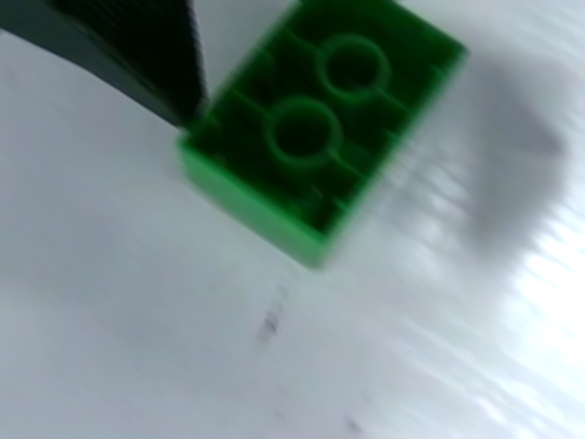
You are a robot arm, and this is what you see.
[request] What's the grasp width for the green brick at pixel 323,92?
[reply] 0.032 m.
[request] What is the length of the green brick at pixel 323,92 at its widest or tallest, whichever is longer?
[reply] 0.050 m.
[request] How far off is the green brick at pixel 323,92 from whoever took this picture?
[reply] 0.139 m.
